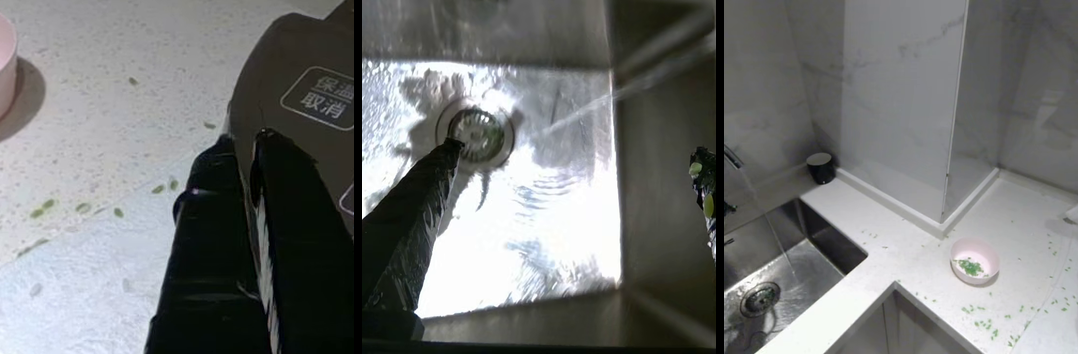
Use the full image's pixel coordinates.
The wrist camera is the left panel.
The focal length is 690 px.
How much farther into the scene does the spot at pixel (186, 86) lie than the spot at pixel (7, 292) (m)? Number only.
0.127
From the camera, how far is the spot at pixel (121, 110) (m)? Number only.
0.479
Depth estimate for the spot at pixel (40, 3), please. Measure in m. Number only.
0.586
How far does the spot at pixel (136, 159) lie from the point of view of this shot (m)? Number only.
0.444
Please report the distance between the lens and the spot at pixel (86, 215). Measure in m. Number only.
0.410
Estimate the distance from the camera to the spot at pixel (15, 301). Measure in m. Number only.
0.364
